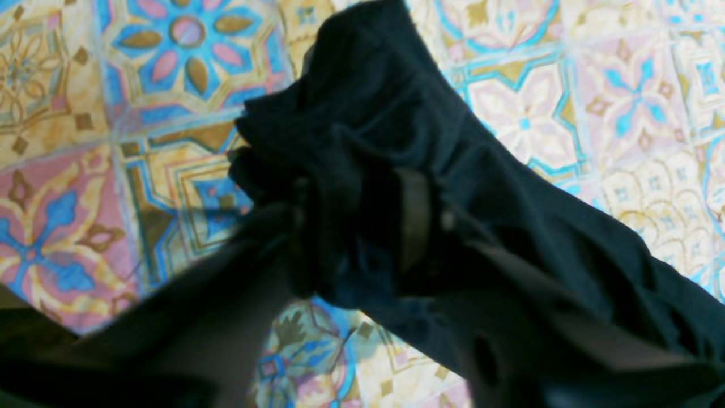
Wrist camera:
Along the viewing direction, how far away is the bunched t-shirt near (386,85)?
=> Approx. 15.6 centimeters.
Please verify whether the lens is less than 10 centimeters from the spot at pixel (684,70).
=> No.
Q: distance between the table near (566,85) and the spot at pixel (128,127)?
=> Approx. 25.2 centimeters.
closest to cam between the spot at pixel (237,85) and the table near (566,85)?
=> The spot at pixel (237,85).
